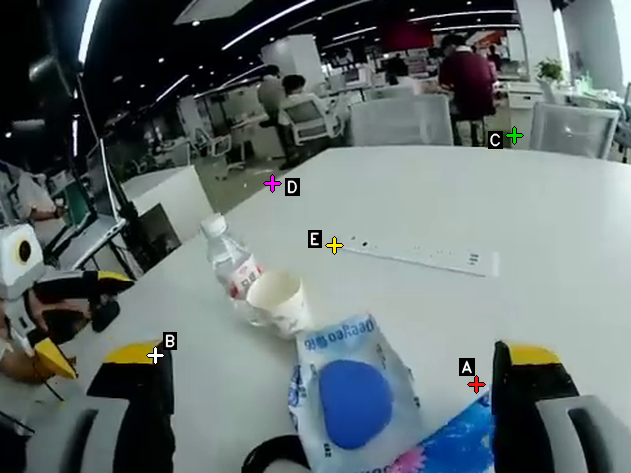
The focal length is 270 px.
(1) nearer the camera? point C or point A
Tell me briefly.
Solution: The nearer one is point A.
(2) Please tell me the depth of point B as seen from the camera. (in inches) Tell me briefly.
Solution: Close to 3.3 inches.
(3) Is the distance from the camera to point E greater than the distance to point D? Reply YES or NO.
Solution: NO
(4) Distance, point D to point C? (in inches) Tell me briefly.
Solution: I get 97.7 inches.
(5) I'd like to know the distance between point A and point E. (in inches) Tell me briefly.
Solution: Best guess: 14.5 inches.
